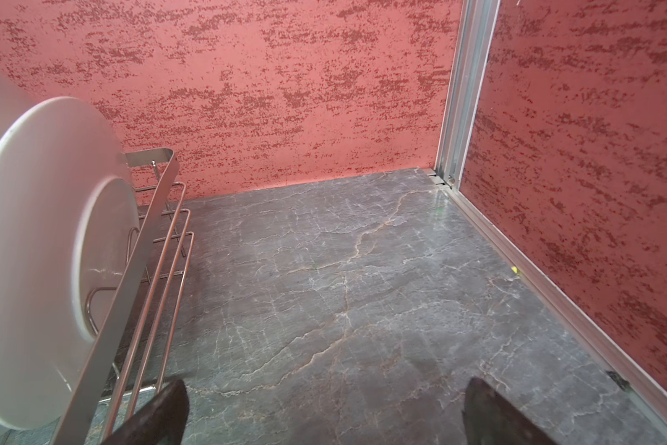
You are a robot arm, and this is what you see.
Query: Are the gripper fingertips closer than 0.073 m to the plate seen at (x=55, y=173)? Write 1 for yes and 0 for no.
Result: 0
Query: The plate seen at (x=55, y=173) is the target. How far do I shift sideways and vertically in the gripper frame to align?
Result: left by 0.124 m, then up by 0.052 m
